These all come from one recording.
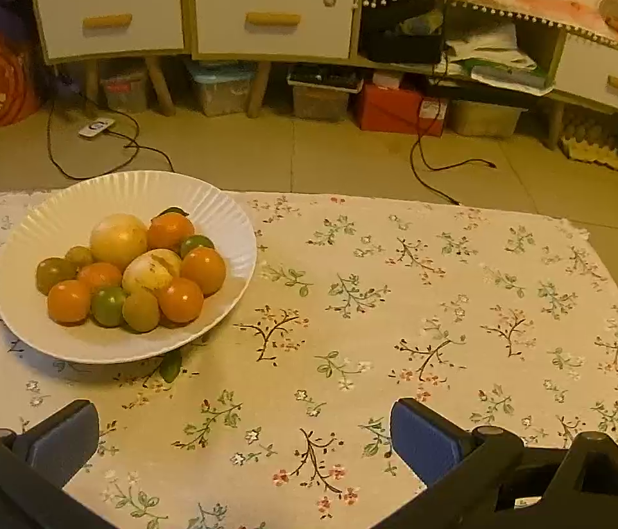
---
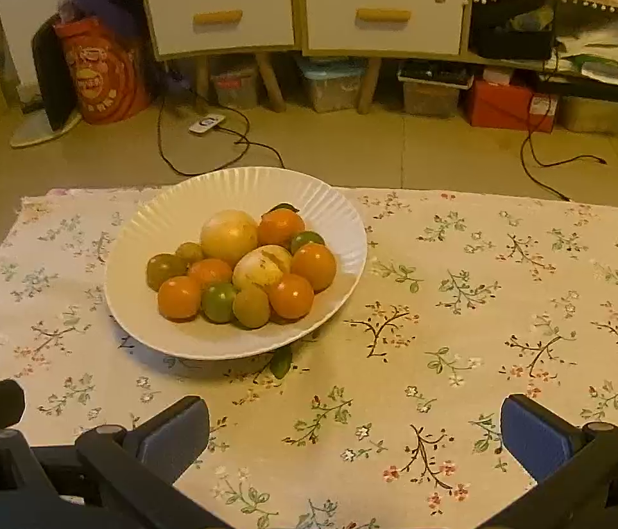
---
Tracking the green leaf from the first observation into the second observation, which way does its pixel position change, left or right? Right.
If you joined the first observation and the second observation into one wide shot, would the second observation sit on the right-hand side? No.
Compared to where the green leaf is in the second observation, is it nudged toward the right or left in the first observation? Left.
